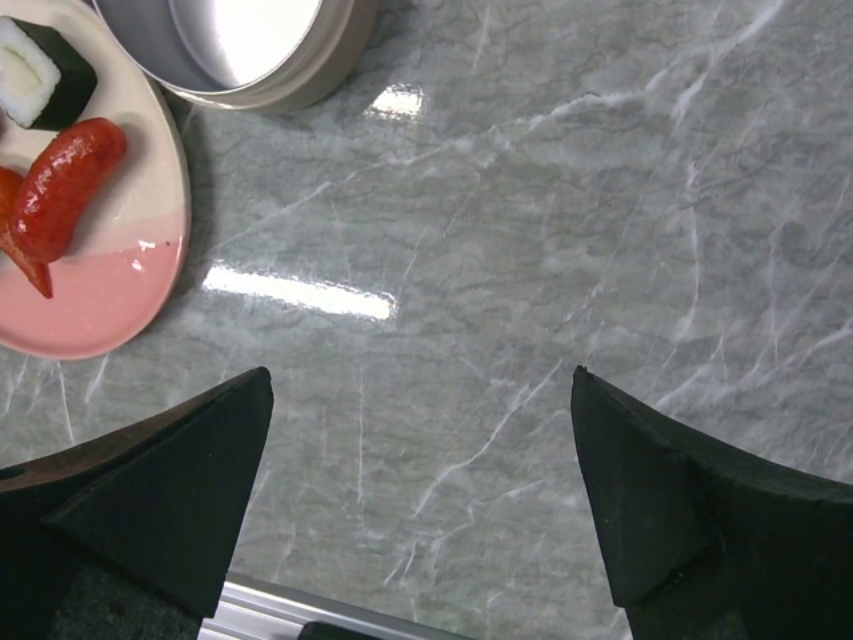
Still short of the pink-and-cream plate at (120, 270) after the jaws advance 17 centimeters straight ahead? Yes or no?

no

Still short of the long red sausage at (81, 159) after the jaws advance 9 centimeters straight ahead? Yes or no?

yes

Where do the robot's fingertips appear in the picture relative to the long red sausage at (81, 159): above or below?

The robot's fingertips appear below the long red sausage at (81, 159) in the picture.

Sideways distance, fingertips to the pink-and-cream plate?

Maybe 17.8 centimeters left.

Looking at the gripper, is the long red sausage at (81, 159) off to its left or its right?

Should be left.

